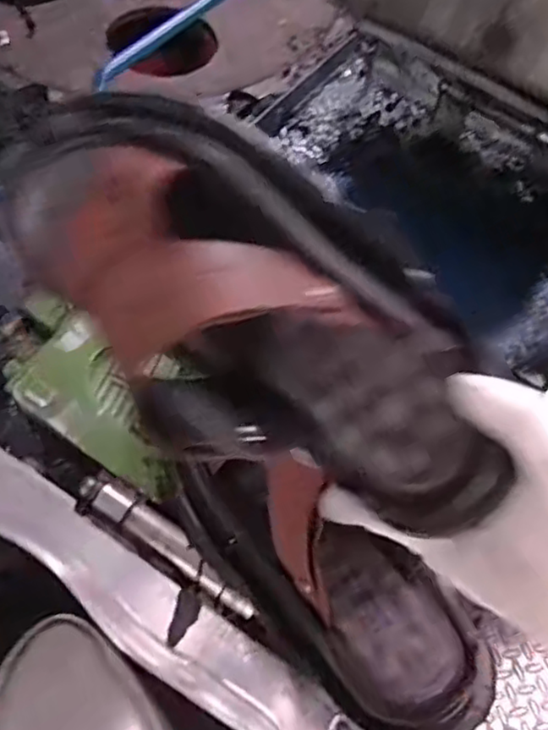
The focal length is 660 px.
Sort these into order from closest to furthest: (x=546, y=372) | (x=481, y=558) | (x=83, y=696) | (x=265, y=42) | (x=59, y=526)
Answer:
(x=481, y=558) → (x=83, y=696) → (x=59, y=526) → (x=546, y=372) → (x=265, y=42)

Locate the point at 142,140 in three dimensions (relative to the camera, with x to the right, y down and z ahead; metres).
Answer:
(-0.064, -0.110, 0.324)

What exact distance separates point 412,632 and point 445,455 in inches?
6.77

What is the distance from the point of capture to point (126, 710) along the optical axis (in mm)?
402

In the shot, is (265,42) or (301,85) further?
(265,42)

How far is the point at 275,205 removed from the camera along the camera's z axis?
31.7 centimetres

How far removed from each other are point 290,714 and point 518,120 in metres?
0.613

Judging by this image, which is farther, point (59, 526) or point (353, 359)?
point (59, 526)

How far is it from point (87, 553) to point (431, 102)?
0.633 m

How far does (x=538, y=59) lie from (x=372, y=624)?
49.2 centimetres

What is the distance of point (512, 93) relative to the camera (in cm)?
66.0

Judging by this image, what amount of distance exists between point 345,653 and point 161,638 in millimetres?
119

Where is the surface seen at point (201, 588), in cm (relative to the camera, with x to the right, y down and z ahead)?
(-4.9, 15.0, 44.9)

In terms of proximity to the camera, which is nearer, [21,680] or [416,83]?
[21,680]

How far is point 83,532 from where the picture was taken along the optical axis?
18.06 inches

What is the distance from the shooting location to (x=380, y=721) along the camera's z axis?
0.376 m

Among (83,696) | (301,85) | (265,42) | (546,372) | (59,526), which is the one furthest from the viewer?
(265,42)

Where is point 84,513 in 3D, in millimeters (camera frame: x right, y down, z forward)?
(-134, 105, 470)

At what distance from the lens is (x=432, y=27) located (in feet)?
1.992

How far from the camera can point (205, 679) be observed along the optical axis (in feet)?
1.397

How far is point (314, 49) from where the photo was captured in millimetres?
1012

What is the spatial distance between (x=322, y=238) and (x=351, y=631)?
249 mm

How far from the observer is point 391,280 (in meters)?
0.301
